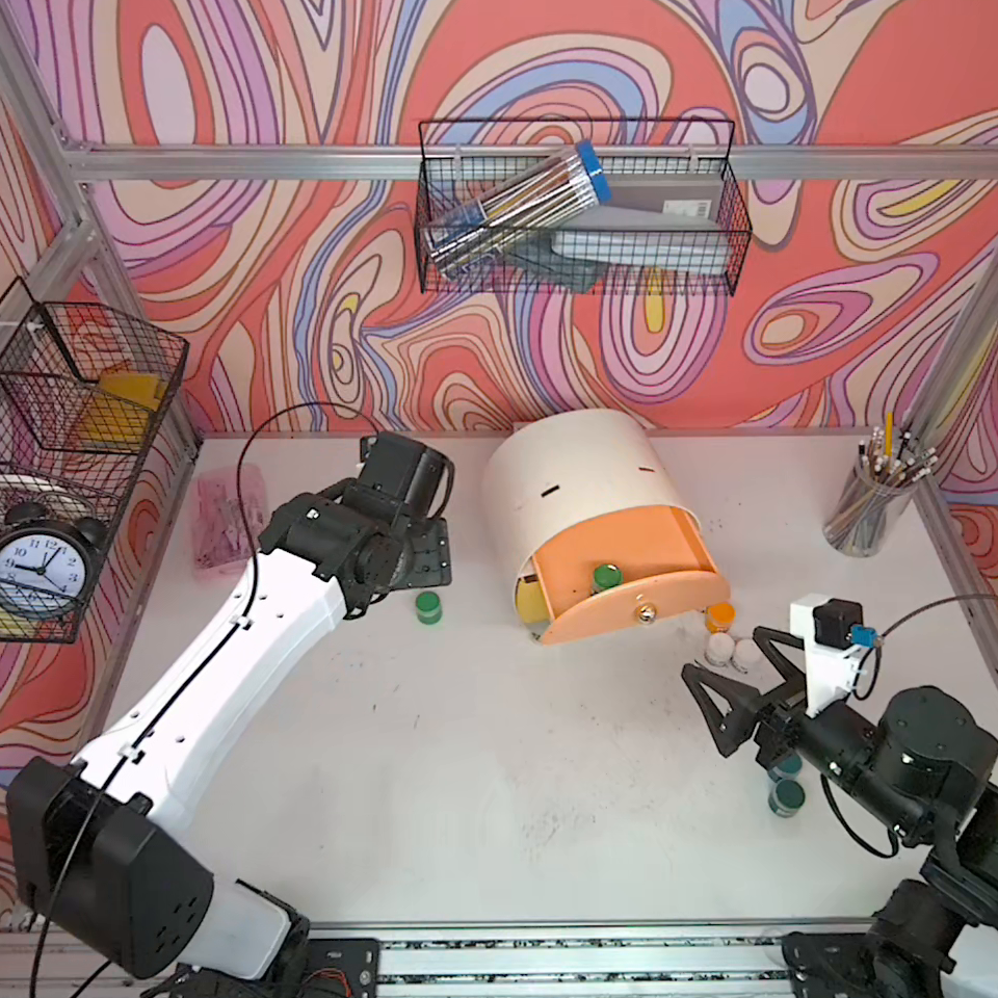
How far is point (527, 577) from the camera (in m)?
0.843
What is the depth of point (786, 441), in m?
1.249
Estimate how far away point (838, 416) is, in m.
1.257
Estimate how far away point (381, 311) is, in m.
1.093
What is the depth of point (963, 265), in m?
1.040
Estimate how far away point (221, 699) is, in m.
0.453
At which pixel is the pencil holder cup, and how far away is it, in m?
(889, 466), 0.965 m
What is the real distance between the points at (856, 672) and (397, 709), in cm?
55.4
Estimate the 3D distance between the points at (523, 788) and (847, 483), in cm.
58.8
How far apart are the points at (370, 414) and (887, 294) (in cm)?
79.0
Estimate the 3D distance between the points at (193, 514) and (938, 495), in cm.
114.9
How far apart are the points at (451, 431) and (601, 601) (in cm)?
58.4
